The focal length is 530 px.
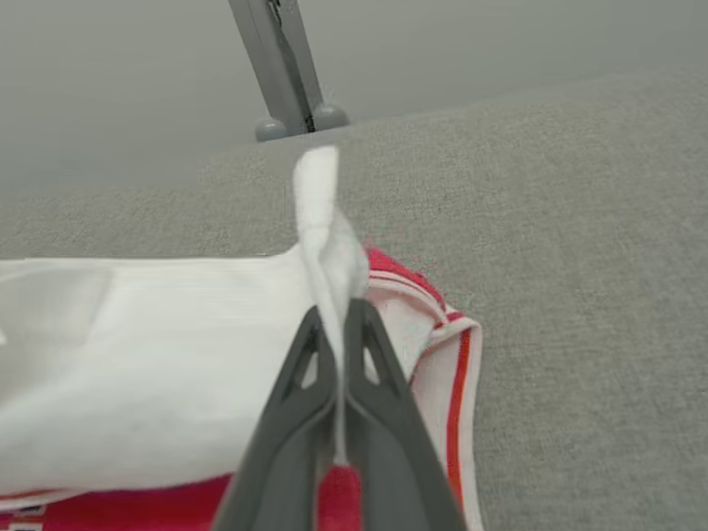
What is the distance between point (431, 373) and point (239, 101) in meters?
0.525

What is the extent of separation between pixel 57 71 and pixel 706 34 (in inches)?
27.95

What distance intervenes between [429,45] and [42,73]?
1.452 ft

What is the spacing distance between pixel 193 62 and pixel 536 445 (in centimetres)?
56.8

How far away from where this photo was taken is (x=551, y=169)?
261mm

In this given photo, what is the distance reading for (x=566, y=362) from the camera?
175 mm

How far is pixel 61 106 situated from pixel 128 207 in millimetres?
408

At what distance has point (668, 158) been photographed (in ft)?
0.815

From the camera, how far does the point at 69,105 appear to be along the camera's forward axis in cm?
62.4

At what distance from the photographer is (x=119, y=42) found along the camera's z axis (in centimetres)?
57.9

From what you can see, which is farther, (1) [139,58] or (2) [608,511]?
(1) [139,58]

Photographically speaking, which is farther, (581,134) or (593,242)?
(581,134)

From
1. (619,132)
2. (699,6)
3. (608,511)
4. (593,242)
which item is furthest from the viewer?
(699,6)

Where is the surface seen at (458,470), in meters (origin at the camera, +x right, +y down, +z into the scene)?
(0.030, 0.058, 0.151)

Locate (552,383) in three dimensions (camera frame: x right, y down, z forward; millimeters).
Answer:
(63, 38, 171)

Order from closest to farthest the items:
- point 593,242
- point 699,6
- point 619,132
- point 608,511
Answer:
point 608,511
point 593,242
point 619,132
point 699,6

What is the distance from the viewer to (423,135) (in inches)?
12.74

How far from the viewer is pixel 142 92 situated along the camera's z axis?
614mm

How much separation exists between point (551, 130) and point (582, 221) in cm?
8.6

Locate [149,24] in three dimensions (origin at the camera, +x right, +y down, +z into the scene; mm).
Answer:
(-221, -262, 567)

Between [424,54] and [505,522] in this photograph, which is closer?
[505,522]

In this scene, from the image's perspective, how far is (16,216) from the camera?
0.334 metres

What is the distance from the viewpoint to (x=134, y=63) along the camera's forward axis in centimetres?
59.2
